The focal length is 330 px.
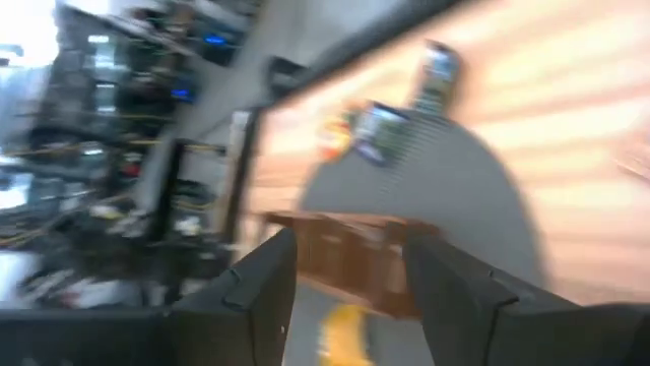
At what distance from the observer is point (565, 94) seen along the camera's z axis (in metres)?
0.23

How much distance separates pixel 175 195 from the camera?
97.1cm

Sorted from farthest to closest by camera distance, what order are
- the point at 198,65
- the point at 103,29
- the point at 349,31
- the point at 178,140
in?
the point at 198,65 → the point at 103,29 → the point at 349,31 → the point at 178,140

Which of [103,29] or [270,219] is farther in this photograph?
[103,29]

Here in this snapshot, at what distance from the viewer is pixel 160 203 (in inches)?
36.65

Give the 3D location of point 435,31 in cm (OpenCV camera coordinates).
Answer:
(12.1, -16.5, 34.9)

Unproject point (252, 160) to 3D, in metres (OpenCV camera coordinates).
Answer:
(-0.156, -0.057, 0.739)

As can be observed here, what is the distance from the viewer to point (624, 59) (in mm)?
204

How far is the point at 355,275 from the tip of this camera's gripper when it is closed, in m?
0.23

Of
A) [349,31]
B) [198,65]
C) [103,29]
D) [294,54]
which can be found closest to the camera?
[349,31]

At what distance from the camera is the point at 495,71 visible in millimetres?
278

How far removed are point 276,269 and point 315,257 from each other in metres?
0.33

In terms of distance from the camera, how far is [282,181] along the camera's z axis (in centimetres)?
58.1

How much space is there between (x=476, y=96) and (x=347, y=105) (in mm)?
201

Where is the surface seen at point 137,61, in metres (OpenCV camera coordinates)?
(-2.458, -1.651, 4.352)

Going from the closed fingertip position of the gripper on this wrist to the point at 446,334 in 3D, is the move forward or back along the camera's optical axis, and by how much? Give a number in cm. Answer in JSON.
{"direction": "back", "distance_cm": 3.0}

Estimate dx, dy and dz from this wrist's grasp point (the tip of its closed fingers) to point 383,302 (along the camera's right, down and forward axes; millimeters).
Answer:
(36, 70, 140)

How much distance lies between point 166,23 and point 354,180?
16.388 feet

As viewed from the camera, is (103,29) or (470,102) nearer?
(470,102)

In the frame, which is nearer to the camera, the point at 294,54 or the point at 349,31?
the point at 349,31

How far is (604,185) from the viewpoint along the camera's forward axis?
0.20 m

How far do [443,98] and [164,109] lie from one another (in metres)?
5.04

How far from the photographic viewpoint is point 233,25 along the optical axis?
4.69 meters

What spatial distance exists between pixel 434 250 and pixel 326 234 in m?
0.32

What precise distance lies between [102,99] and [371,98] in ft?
15.88

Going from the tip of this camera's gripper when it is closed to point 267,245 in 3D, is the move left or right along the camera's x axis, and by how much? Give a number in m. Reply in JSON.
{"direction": "left", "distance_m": 0.025}

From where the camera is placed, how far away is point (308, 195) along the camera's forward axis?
1.616ft
